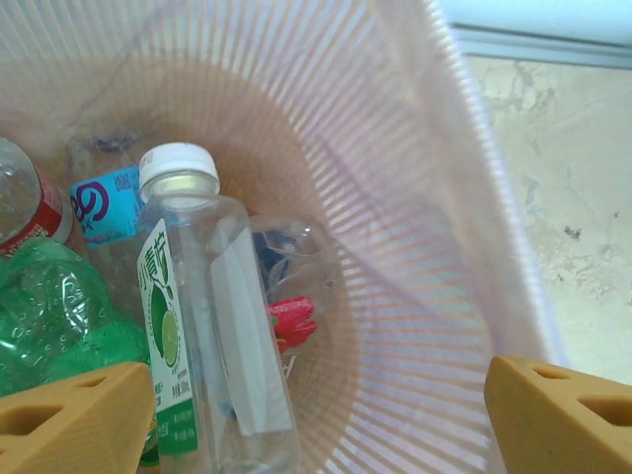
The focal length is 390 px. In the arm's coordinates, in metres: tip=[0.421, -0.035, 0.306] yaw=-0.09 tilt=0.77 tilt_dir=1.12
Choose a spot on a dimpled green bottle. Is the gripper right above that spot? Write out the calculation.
Dimpled green bottle: pixel (44, 321)
Spot straight below the gripper: (258, 358)
Offset right in the image ≈ -0.082 m
Offset up in the image ≈ 0.013 m
Image right, in the arm's axes = (cos(yaw), sin(yaw)) = (cos(-0.09), sin(-0.09)) = (0.996, -0.090)
Image up, in the arm's axes = (-sin(yaw), cos(yaw)) = (0.090, 0.996)
Move = offset right × image right + offset up × image up = -0.082 × (0.996, -0.090) + 0.013 × (0.090, 0.996) = (-0.081, 0.020) m
New position = tip + move = (0.421, -0.035) + (-0.081, 0.020) = (0.340, -0.015) m
Length of the move = √((-0.081)² + 0.020²) = 0.083 m
Lined up (within 0.02 m)? 0.083 ≥ 0.02, so no
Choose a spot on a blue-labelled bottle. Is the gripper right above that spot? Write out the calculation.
Blue-labelled bottle: pixel (104, 202)
Spot straight below the gripper: (258, 358)
Offset right in the image ≈ -0.079 m
Offset up in the image ≈ 0.079 m
Image right, in the arm's axes = (cos(yaw), sin(yaw)) = (cos(-0.09), sin(-0.09)) = (0.996, -0.090)
Image up, in the arm's axes = (-sin(yaw), cos(yaw)) = (0.090, 0.996)
Move = offset right × image right + offset up × image up = -0.079 × (0.996, -0.090) + 0.079 × (0.090, 0.996) = (-0.072, 0.086) m
New position = tip + move = (0.421, -0.035) + (-0.072, 0.086) = (0.349, 0.051) m
Length of the move = √((-0.072)² + 0.086²) = 0.112 m
Lined up (within 0.02 m)? 0.112 ≥ 0.02, so no
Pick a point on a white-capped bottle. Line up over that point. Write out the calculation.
White-capped bottle: pixel (197, 336)
Spot straight below the gripper: (258, 358)
Offset right in the image ≈ -0.026 m
Offset up in the image ≈ 0.008 m
Image right, in the arm's axes = (cos(yaw), sin(yaw)) = (cos(-0.09), sin(-0.09)) = (0.996, -0.090)
Image up, in the arm's axes = (-sin(yaw), cos(yaw)) = (0.090, 0.996)
Move = offset right × image right + offset up × image up = -0.026 × (0.996, -0.090) + 0.008 × (0.090, 0.996) = (-0.025, 0.010) m
New position = tip + move = (0.421, -0.035) + (-0.025, 0.010) = (0.396, -0.025) m
Length of the move = √((-0.025)² + 0.010²) = 0.027 m
Lined up before moving (within 0.02 m)? 0.027 ≥ 0.02, so no
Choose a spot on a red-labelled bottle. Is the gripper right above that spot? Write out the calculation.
Red-labelled bottle: pixel (20, 202)
Spot straight below the gripper: (258, 358)
Offset right in the image ≈ -0.112 m
Offset up in the image ≈ 0.070 m
Image right, in the arm's axes = (cos(yaw), sin(yaw)) = (cos(-0.09), sin(-0.09)) = (0.996, -0.090)
Image up, in the arm's axes = (-sin(yaw), cos(yaw)) = (0.090, 0.996)
Move = offset right × image right + offset up × image up = -0.112 × (0.996, -0.090) + 0.070 × (0.090, 0.996) = (-0.105, 0.080) m
New position = tip + move = (0.421, -0.035) + (-0.105, 0.080) = (0.316, 0.045) m
Length of the move = √((-0.105)² + 0.080²) = 0.132 m
Lined up (within 0.02 m)? 0.132 ≥ 0.02, so no
